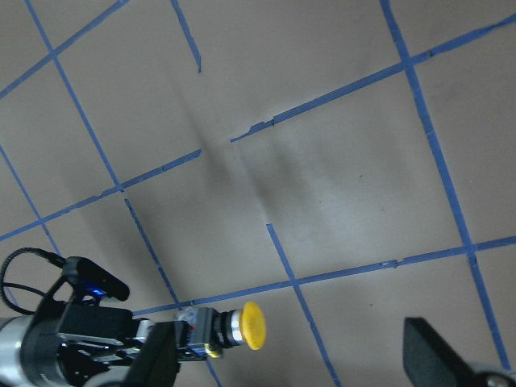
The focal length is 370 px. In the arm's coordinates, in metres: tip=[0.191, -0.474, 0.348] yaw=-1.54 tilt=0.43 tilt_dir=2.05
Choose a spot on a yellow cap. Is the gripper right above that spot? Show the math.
Yellow cap: at (253, 328)
Going straight down, the gripper lands at: (375, 167)
Error right in the picture ≈ -0.083 m
Error up in the picture ≈ -0.119 m
Picture right, in the arm's axes = (cos(yaw), sin(yaw)) = (cos(-1.54), sin(-1.54)) = (0.031, -1.000)
Picture up, in the arm's axes = (-sin(yaw), cos(yaw)) = (1.000, 0.031)
Move = error right · picture right + error up · picture up = -0.083 · (0.031, -1.000) + (-0.119) · (1.000, 0.031) = (-0.122, 0.079) m
New position = tip + move = (0.191, -0.474) + (-0.122, 0.079) = (0.069, -0.395) m
Length of the move = √((-0.122)² + 0.079²) = 0.145 m
Lined up (within 0.02 m)? 0.145 ≥ 0.02, so no
